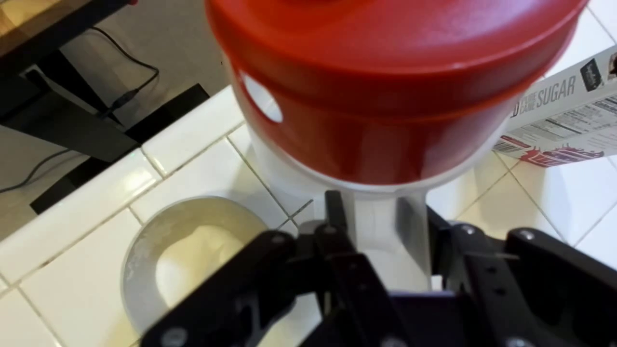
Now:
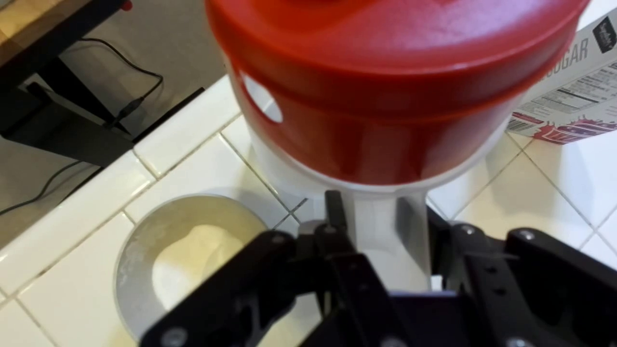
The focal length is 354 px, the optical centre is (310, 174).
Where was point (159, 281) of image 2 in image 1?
[162, 278]
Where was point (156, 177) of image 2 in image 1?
[162, 176]
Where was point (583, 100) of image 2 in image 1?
[567, 130]
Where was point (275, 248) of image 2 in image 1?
on the gripper
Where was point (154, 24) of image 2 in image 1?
[153, 17]
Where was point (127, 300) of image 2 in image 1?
[132, 295]
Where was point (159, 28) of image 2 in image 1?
[158, 21]
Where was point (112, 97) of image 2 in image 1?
[106, 86]
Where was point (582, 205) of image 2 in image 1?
[561, 225]
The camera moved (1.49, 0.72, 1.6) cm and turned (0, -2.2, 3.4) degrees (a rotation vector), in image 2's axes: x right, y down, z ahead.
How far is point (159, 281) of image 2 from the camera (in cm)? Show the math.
Same point in image 1: (162, 278)
Lens distortion: small
Without the rotation = (162, 278) rotated by (0, 2.2, -3.4) degrees = (184, 285)
Parallax in x = 184 - 159 = 25 px
Pixels from centre = 184 - 310 = -126 px
Depth = (focal length × move right - pixels from centre × move ahead) / parallax = (354 × 1.49 - (-126) × 1.6) / 25 = (527.46 - (-201.6)) / 25 = 729.06 / 25 = 29.2 cm
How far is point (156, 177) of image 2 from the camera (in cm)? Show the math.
Same point in image 1: (162, 176)
Lens distortion: small
Without the rotation = (162, 176) rotated by (0, 2.2, -3.4) degrees = (178, 184)
Parallax in x = 178 - 156 = 22 px
Pixels from centre = 178 - 310 = -132 px
Depth = (focal length × move right - pixels from centre × move ahead) / parallax = (354 × 1.49 - (-132) × 1.6) / 22 = (527.46 - (-211.2)) / 22 = 738.66 / 22 = 33.6 cm
